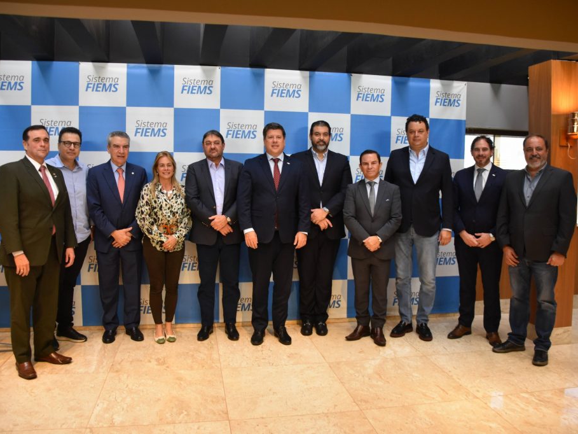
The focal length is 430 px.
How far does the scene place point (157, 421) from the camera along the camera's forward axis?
243 cm

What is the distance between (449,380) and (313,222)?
1.61 meters

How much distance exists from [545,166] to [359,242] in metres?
1.57

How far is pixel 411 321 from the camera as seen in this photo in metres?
3.98

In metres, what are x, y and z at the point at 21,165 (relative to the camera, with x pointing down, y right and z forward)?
(-0.35, -1.85, 3.00)

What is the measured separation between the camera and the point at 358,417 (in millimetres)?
2495

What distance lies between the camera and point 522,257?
3.44 metres

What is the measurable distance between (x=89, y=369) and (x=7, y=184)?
142cm

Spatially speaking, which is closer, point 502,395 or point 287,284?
point 502,395

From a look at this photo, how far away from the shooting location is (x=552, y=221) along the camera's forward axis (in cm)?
329

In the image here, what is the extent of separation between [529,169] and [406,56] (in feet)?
5.19

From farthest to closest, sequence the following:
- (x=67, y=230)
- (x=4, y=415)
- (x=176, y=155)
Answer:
(x=176, y=155) > (x=67, y=230) > (x=4, y=415)

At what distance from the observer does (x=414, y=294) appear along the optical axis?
4497mm

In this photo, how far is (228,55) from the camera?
13.7 feet

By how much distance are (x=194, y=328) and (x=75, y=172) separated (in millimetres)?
1750

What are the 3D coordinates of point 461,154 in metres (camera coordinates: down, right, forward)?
(-0.65, 1.82, 4.52)

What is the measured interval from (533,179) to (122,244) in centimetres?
338

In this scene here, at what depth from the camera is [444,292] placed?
180 inches

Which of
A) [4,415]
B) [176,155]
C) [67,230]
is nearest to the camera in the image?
[4,415]

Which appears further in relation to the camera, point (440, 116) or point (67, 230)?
point (440, 116)

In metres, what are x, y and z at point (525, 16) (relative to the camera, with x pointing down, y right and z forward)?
(-0.59, 0.69, 1.25)

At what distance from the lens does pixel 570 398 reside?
2.78 m
